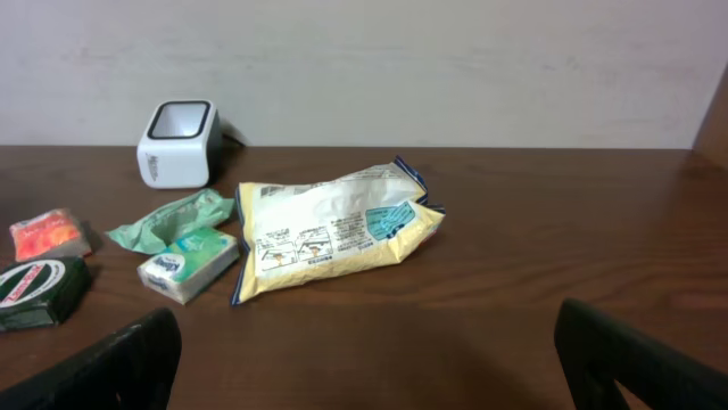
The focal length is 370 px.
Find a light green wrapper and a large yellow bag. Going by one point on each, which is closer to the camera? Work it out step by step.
Light green wrapper: at (200, 210), depth ≈ 39.4 cm
Large yellow bag: at (339, 227), depth ≈ 33.2 cm
Compare the depths: 33.2 < 39.4
Closer: large yellow bag
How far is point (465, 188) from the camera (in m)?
0.49
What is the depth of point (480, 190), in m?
0.48
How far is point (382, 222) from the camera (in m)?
0.35
